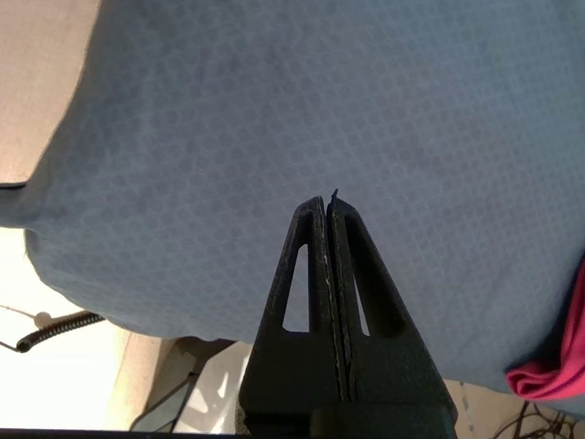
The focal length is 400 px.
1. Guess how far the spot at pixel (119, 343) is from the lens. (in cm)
In this image, the depth of the spot at pixel (119, 343) is roughly 73.4 cm.
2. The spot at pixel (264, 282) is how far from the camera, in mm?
The camera sees the spot at pixel (264, 282) at a depth of 207 mm.
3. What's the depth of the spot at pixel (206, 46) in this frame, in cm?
The camera sees the spot at pixel (206, 46) at a depth of 17.3 cm.
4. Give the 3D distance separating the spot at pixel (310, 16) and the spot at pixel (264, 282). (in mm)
A string stretched from the spot at pixel (310, 16) to the spot at pixel (264, 282) would measure 128 mm.
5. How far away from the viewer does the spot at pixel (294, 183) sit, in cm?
Looking through the camera, the spot at pixel (294, 183) is about 18.8 cm away.
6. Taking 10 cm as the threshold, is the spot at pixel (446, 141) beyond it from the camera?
Yes.
